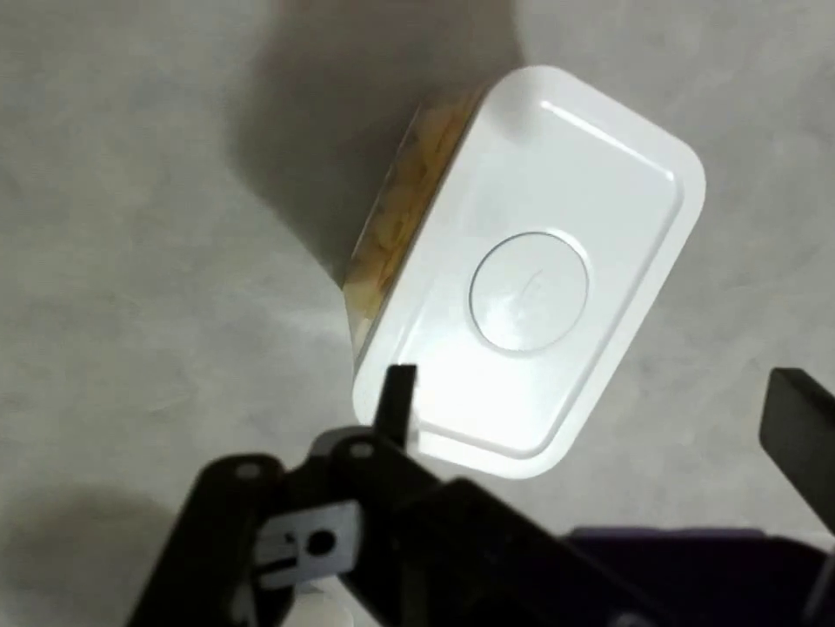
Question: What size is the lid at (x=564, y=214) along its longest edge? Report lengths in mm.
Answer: Roughly 162 millimeters at its longest.

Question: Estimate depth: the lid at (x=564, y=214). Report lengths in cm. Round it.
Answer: About 25 centimeters.

